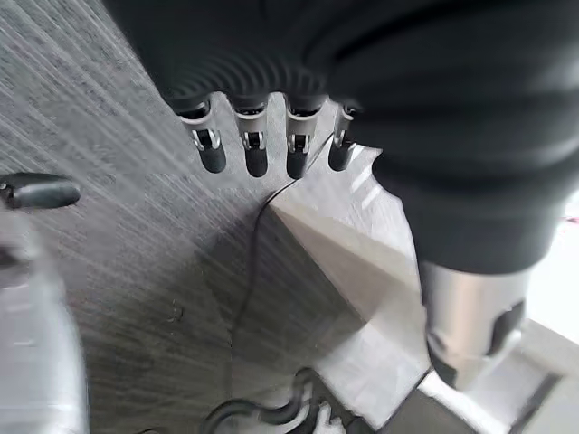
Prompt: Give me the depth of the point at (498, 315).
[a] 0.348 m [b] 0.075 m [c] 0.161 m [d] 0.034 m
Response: b

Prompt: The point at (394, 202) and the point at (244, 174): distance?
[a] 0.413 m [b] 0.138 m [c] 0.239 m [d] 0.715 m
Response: d

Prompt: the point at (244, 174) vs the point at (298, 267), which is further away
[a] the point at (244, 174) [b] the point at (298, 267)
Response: b

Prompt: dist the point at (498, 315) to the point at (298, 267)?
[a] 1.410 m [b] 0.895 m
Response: b

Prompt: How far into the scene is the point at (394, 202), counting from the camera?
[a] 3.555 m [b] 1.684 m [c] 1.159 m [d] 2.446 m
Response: c

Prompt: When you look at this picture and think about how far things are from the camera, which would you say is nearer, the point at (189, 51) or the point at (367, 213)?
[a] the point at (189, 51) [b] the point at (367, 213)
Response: a

